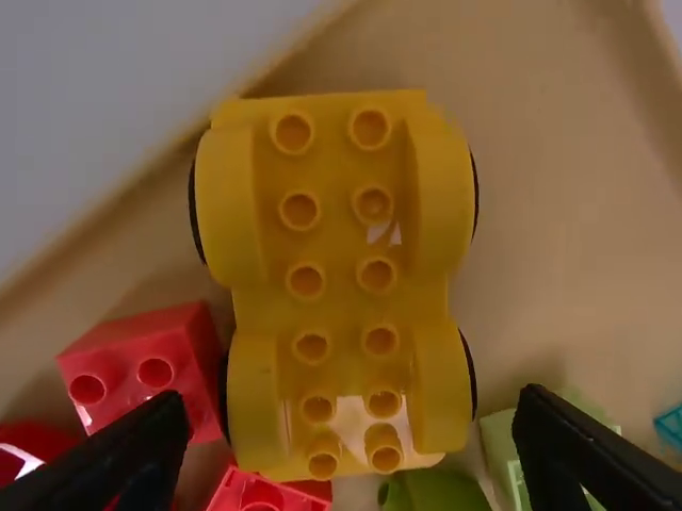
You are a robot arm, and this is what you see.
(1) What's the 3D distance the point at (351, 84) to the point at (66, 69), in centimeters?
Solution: About 7.0 centimeters.
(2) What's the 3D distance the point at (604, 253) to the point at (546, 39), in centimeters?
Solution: About 6.4 centimeters.
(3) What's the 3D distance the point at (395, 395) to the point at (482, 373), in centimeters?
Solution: About 4.2 centimeters.
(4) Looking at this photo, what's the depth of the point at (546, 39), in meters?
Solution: Around 0.109 meters.
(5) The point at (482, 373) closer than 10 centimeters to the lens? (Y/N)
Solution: N.
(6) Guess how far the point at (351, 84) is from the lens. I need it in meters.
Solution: Depth: 0.107 meters.
